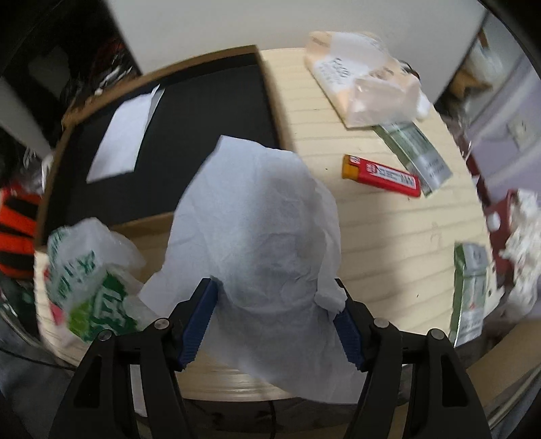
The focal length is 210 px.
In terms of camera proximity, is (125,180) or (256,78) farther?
(256,78)

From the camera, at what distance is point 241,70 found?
0.661 feet

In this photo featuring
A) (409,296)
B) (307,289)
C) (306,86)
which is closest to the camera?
(307,289)

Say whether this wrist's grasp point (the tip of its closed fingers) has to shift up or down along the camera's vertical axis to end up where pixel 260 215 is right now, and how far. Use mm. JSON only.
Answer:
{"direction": "up", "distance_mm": 45}

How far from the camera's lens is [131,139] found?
0.597 ft

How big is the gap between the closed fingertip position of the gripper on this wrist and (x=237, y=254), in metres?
0.03

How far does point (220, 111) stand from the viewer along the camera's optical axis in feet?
0.60

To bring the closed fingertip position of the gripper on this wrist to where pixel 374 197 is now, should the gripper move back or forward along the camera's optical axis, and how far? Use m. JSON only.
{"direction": "forward", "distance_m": 0.026}

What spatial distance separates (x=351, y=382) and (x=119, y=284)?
0.559ft

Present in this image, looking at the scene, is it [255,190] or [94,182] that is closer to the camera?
[255,190]

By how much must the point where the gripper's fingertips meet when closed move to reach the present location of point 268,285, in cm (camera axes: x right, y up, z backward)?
(-0.2, 0.6, 1.6)

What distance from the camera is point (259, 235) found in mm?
118

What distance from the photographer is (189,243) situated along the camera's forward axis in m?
0.13

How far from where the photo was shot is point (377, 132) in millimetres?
170

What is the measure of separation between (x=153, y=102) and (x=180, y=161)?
0.12 metres

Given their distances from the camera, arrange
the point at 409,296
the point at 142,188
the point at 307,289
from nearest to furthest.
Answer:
the point at 307,289 < the point at 409,296 < the point at 142,188

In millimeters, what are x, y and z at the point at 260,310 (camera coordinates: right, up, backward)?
(-6, -46, -113)

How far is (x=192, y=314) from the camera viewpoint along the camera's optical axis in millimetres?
81

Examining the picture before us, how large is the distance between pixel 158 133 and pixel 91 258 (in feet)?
0.50

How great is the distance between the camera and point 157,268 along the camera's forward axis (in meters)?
0.15

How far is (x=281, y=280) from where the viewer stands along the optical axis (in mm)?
113

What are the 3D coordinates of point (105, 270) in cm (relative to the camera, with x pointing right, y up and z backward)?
(-9.4, -2.3, -9.0)

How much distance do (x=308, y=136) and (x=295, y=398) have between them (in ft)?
0.73

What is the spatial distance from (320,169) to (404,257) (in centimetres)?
10.1

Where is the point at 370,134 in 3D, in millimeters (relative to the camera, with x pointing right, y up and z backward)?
(99, 94, -172)

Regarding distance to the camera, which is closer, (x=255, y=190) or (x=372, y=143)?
(x=255, y=190)

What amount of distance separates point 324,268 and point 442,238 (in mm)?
137
